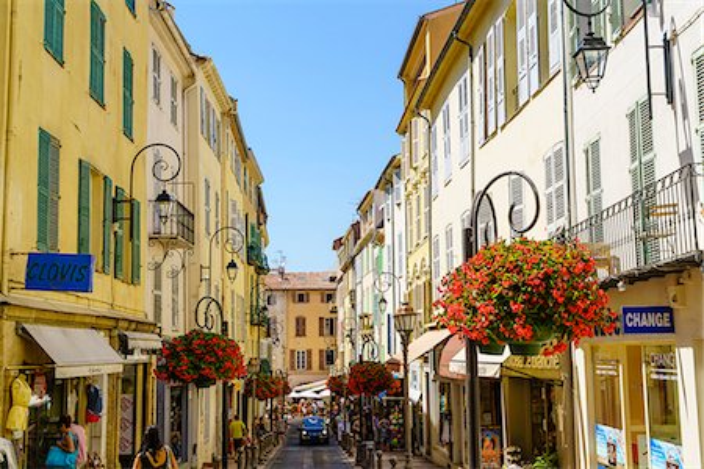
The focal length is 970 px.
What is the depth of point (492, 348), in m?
9.539
